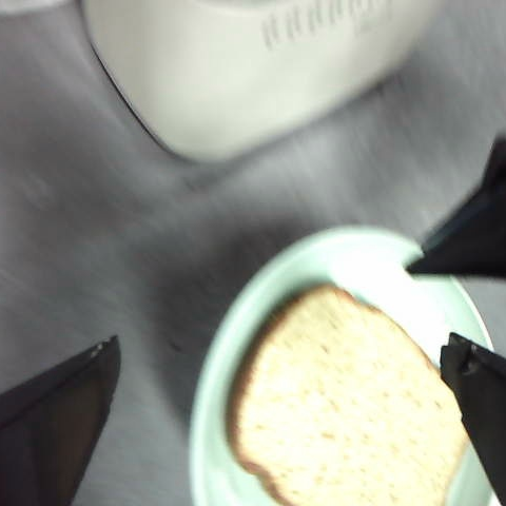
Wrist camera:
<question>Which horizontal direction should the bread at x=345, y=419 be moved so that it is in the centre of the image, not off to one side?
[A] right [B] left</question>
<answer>[B] left</answer>
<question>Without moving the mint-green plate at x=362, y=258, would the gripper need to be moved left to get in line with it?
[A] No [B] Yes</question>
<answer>[A] No</answer>
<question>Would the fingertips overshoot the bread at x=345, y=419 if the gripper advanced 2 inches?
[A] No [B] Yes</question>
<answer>[A] No</answer>
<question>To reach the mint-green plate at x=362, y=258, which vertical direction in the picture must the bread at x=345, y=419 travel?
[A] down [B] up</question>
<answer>[B] up</answer>
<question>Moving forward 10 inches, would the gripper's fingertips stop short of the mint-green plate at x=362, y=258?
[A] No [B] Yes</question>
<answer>[A] No</answer>
